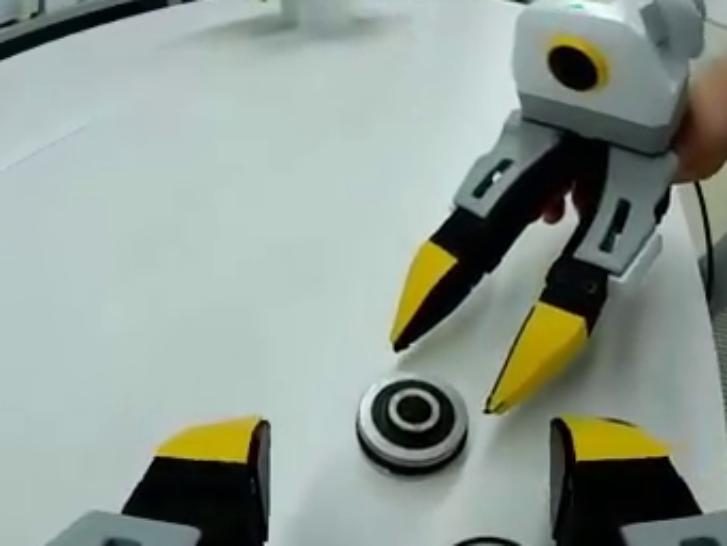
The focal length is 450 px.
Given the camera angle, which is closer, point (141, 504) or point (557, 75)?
point (141, 504)

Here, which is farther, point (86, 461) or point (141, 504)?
point (86, 461)

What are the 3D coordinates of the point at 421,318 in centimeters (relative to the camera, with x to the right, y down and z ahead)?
(2.5, 2.0, 19.5)

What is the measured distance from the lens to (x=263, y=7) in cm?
94.6

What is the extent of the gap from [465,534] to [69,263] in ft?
0.849

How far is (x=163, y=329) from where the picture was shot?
0.212 m

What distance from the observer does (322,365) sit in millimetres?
204

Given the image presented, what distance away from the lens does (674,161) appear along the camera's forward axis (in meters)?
0.157

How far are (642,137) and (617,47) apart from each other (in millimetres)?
43

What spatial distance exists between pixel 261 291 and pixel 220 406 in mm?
73

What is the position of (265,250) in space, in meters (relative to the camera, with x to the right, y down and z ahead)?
(-0.058, -0.012, 0.262)

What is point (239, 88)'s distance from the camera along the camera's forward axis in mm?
475

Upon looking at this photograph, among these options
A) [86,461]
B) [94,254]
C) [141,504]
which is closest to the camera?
[141,504]

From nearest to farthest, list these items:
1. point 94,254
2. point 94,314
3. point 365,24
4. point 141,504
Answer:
1. point 141,504
2. point 94,314
3. point 94,254
4. point 365,24

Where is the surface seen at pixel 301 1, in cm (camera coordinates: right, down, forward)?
(-12.6, -48.0, 70.4)

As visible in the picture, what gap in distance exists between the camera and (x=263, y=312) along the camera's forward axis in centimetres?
22.6

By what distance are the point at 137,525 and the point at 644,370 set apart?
0.230 m

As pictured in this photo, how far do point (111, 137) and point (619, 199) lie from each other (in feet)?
1.374

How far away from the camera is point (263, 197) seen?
0.305 meters

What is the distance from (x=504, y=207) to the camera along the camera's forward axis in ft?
0.641

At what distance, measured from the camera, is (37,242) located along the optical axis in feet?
0.827

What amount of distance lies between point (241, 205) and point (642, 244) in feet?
0.795
